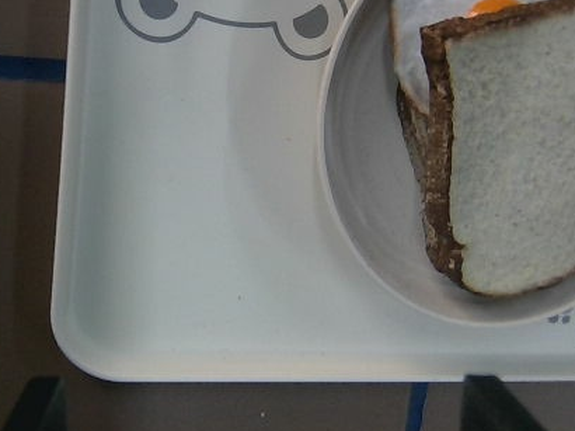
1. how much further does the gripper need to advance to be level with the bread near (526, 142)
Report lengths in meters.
Looks like 0.122m.
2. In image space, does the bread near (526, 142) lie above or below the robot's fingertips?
In the photo, the bread near (526, 142) is above the robot's fingertips.
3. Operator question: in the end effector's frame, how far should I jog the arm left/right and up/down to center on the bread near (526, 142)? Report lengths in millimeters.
The gripper should go 121mm right and 52mm up.
